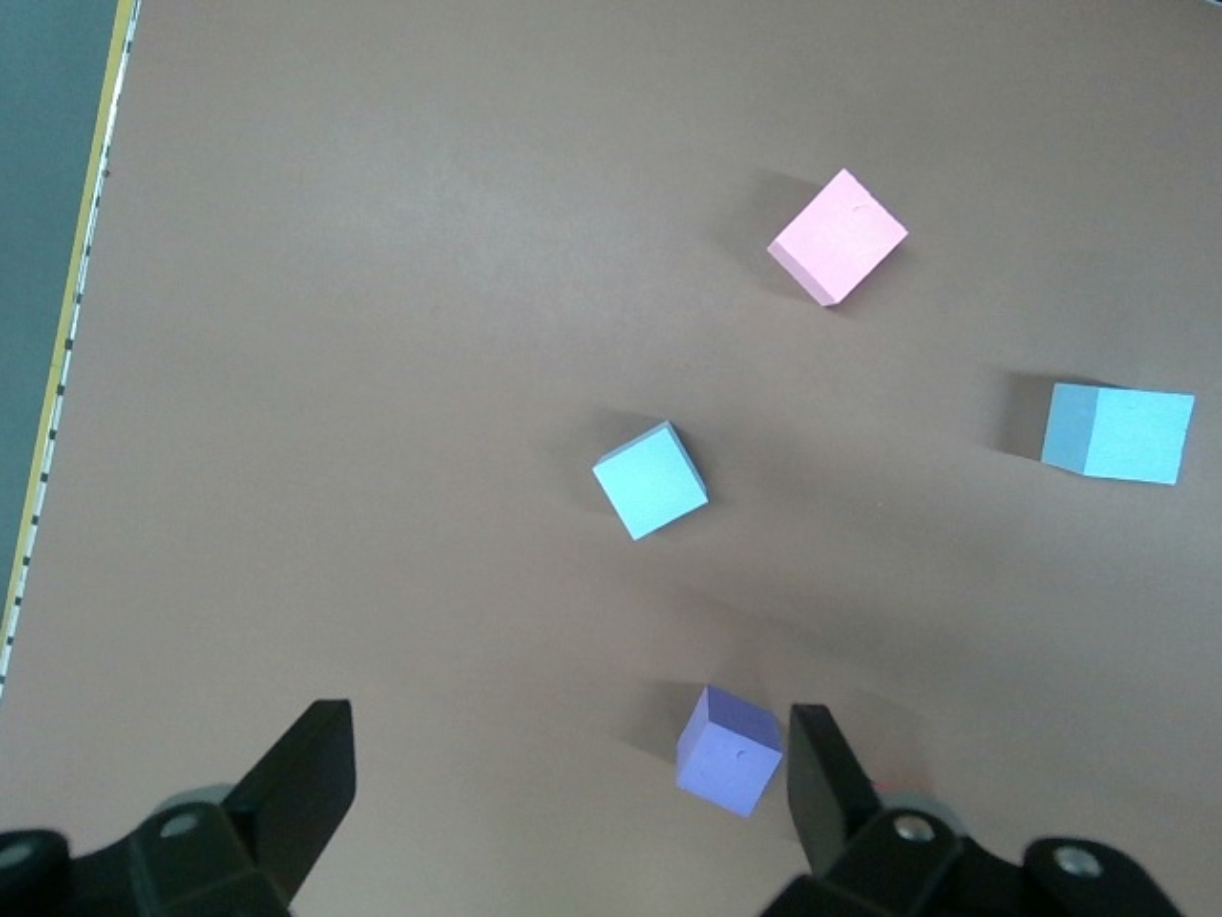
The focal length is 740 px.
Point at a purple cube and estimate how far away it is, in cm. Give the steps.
Pixel: (732, 736)
Edge pixels: (706, 800), (749, 706)
Size in pixels = sqrt((749 - 706)^2 + (800 - 706)^2) = 103 px
Real size: about 7.7 cm
Distance from the camera = focal length * real size / size in pixels = 740 * 7.7 / 103 = 55.3 cm
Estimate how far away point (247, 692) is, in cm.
64.4
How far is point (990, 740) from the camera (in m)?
0.590
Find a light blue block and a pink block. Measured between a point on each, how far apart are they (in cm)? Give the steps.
Light blue block: at (652, 482), depth: about 52.1 cm
Pink block: at (837, 239), depth: about 48.5 cm
Difference in the image plane: about 20.0 cm
Depth difference = 52.1 - 48.5 = 3.6 cm
Total distance = sqrt(difference in the image plane^2 + depth difference^2) = sqrt(20.0^2 + 3.6^2) = 20.3 cm
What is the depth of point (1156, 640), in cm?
56.5
